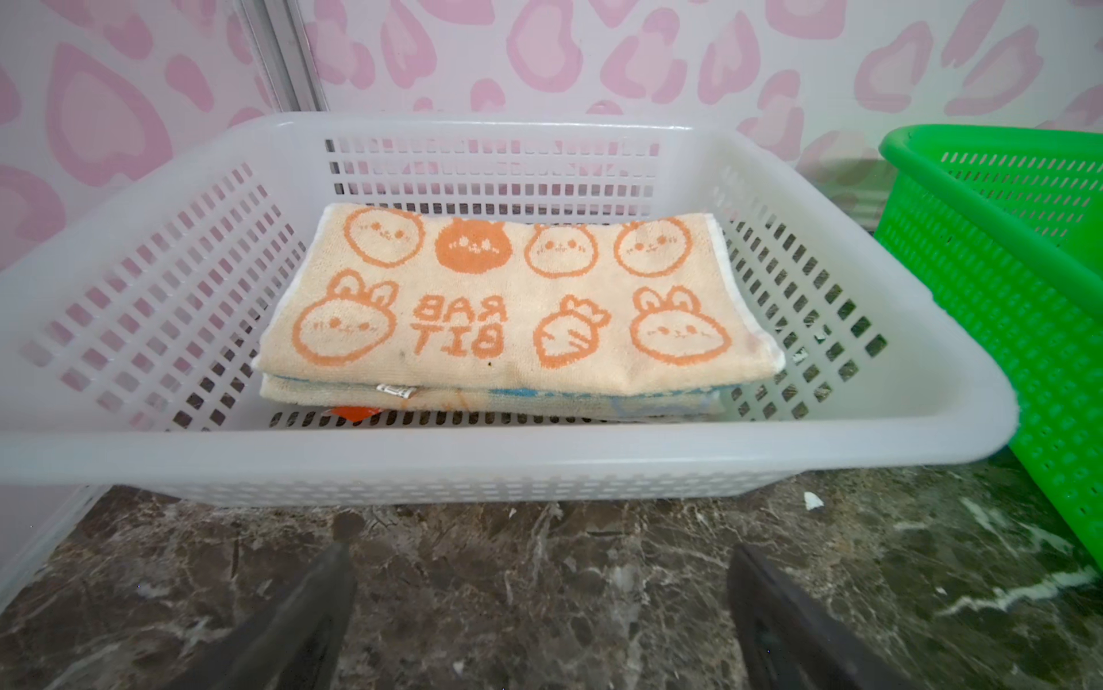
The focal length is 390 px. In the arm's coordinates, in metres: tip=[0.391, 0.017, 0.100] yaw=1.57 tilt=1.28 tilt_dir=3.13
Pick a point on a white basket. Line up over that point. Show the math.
White basket: pixel (507, 460)
Spot straight below the gripper: (527, 656)
Offset right in the image ≈ -0.007 m
Offset up in the image ≈ 0.018 m
Image right, in the arm's axes = (cos(yaw), sin(yaw)) = (cos(1.57), sin(1.57)) = (0.001, 1.000)
Image up, in the arm's axes = (-sin(yaw), cos(yaw)) = (-1.000, 0.001)
Move = offset right * image right + offset up * image up = -0.007 * (0.001, 1.000) + 0.018 * (-1.000, 0.001) = (-0.018, -0.007) m
Goal = tip + move = (0.391, 0.017) + (-0.018, -0.007) = (0.373, 0.010) m
Distance to move = sqrt((-0.018)^2 + (-0.007)^2) = 0.019 m
Lined up before the move (within 0.02 m)? 0.019 < 0.02, so yes
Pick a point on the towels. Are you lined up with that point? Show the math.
Towels: pixel (507, 299)
Spot straight below the gripper: (527, 656)
Offset right in the image ≈ -0.013 m
Offset up in the image ≈ 0.149 m
Image right, in the arm's axes = (cos(yaw), sin(yaw)) = (cos(1.57), sin(1.57)) = (0.001, 1.000)
Image up, in the arm's axes = (-sin(yaw), cos(yaw)) = (-1.000, 0.001)
Move = offset right * image right + offset up * image up = -0.013 * (0.001, 1.000) + 0.149 * (-1.000, 0.001) = (-0.149, -0.013) m
Goal = tip + move = (0.391, 0.017) + (-0.149, -0.013) = (0.242, 0.004) m
Distance to move = sqrt((-0.149)^2 + (-0.013)^2) = 0.150 m
Lined up (within 0.02 m)? 0.150 >= 0.02, so no
